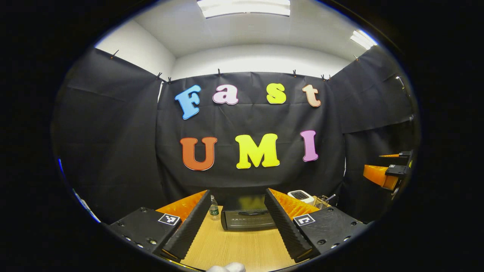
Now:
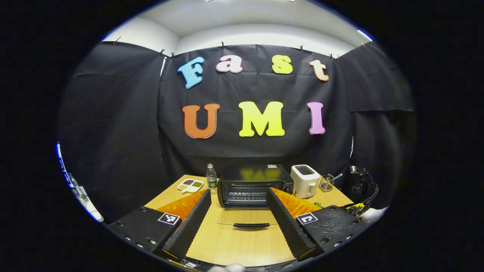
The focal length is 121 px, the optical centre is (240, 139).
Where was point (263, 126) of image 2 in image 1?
[259, 158]
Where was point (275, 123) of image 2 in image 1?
[270, 155]
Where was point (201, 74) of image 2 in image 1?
[198, 105]
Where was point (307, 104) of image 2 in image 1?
[301, 133]
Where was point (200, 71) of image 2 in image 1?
[197, 101]
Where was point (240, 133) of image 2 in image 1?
[237, 166]
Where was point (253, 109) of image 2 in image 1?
[249, 142]
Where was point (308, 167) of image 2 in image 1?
[303, 192]
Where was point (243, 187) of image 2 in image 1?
[244, 214]
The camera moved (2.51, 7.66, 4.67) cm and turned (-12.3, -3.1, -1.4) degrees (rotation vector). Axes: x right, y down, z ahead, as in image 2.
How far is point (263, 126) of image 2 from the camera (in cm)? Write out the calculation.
Match in image 1: (259, 158)
Lens distortion: small
With the camera's turn undone = (259, 158) rotated by (12.3, 3.1, 1.4) degrees = (265, 132)
Shift in y = 132 − 126 = 6 px, too small to triangulate
Depth ≈ 85.8 cm
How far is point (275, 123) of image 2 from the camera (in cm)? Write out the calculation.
Match in image 1: (270, 155)
Lens distortion: small
With the camera's turn undone = (270, 155) rotated by (12.3, 3.1, 1.4) degrees = (277, 130)
Shift in y = 130 − 123 = 7 px, too small to triangulate
Depth ≈ 85.2 cm
